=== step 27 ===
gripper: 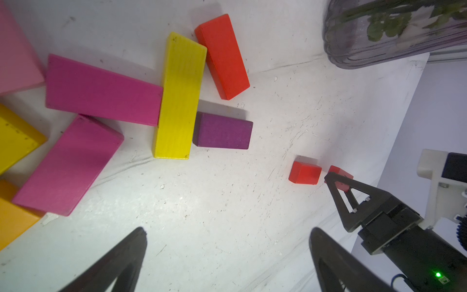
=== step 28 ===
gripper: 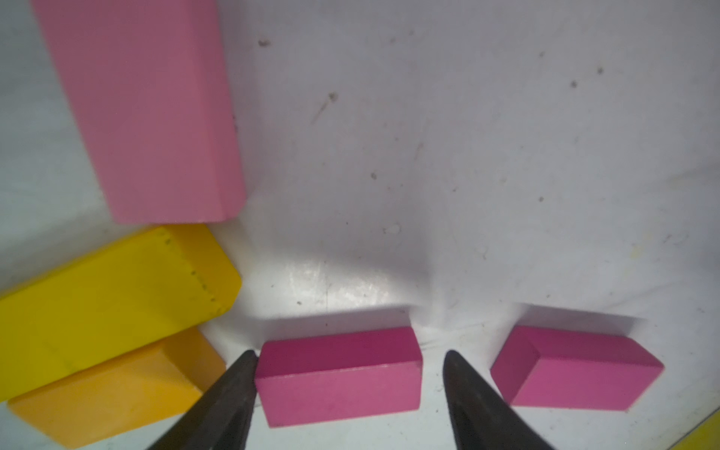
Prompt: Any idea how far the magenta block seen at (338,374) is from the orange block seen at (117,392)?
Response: Approximately 7.5 cm.

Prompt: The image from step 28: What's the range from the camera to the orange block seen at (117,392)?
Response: Approximately 8.5 cm.

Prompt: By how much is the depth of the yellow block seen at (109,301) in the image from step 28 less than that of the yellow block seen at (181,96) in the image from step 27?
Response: 5.7 cm.

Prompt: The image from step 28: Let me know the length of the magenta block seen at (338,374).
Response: Approximately 5.9 cm.

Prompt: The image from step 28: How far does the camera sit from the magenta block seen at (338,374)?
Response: Approximately 8.8 cm.

